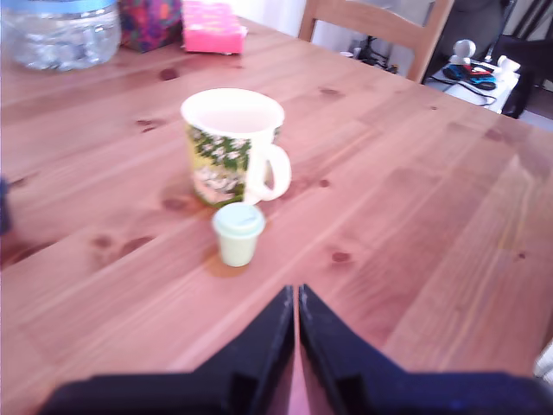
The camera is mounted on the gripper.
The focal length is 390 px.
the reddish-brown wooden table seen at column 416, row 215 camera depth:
371 mm
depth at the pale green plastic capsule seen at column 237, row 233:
270 mm
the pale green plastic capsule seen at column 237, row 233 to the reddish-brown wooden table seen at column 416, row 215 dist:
189 mm
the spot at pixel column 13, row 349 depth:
230 mm
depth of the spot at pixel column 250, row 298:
277 mm
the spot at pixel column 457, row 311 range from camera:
289 mm
